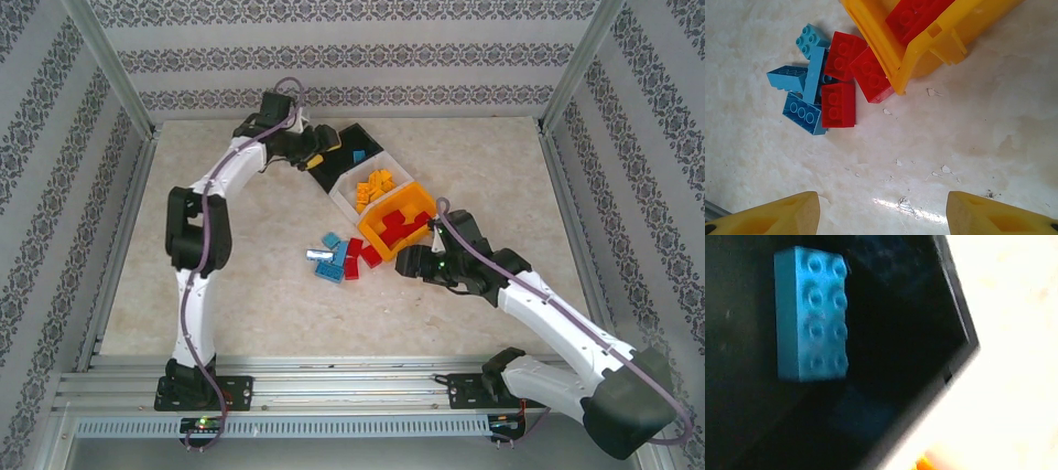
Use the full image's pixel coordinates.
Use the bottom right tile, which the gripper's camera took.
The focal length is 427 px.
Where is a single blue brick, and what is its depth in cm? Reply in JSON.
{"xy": [811, 314], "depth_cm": 21.6}
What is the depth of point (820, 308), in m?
0.218
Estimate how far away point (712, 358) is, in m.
0.197
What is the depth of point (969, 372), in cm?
22.2
